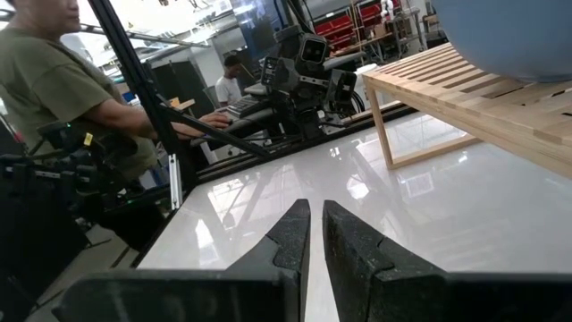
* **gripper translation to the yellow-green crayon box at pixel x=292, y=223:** yellow-green crayon box not visible
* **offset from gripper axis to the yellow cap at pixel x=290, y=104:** not in frame
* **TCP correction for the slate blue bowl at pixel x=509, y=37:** 11.3 cm right / 6.5 cm up
